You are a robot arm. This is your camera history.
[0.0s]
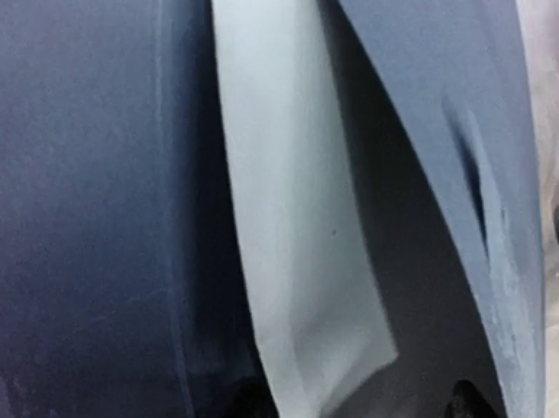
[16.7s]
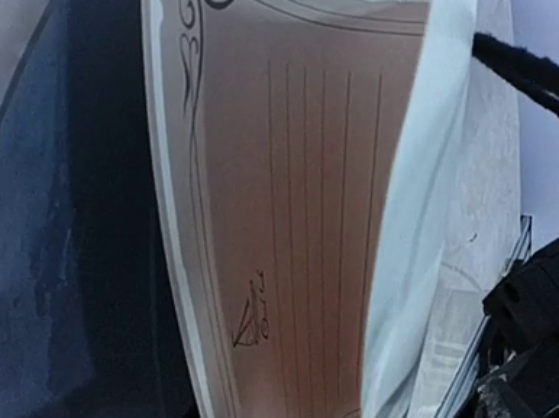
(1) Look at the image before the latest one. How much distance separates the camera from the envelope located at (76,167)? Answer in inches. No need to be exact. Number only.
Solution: 3
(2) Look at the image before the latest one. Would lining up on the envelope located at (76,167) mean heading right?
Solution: No
